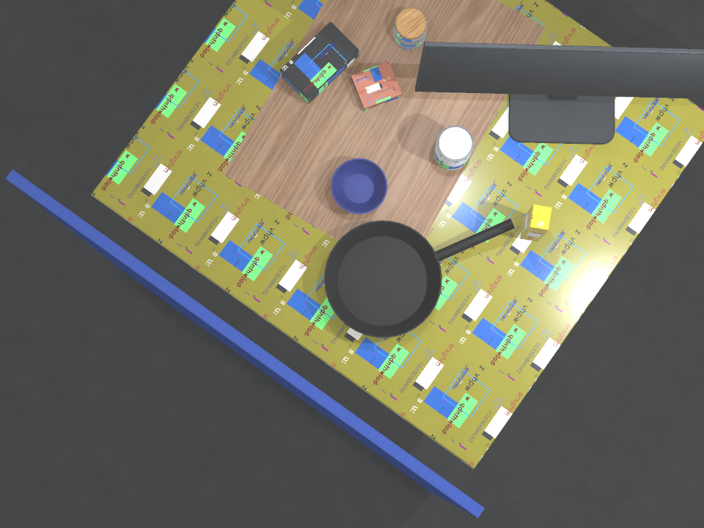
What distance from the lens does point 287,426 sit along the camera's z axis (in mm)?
4237

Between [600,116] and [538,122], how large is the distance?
0.422ft

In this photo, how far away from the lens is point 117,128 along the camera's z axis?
431.9 cm

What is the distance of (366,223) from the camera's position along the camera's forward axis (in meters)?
3.356

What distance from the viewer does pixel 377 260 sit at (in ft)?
11.119

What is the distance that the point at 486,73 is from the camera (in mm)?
3156

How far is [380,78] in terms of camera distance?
340.7cm

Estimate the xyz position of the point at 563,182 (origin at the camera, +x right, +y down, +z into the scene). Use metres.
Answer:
(0.439, -0.168, 3.414)

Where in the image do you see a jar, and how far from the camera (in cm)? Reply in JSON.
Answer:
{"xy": [410, 28], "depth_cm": 334.7}

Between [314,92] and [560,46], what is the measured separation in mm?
618

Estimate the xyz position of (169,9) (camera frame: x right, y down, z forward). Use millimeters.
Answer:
(-484, -674, 4355)

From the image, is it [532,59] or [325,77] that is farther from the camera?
[325,77]

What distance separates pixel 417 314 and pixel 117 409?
1.176 metres

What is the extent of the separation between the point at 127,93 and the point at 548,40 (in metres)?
1.334

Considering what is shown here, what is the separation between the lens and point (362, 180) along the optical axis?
11.179ft

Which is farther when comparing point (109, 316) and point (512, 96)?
point (109, 316)

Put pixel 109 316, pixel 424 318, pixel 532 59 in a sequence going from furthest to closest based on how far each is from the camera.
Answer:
pixel 109 316
pixel 424 318
pixel 532 59

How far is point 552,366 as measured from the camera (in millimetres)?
4257
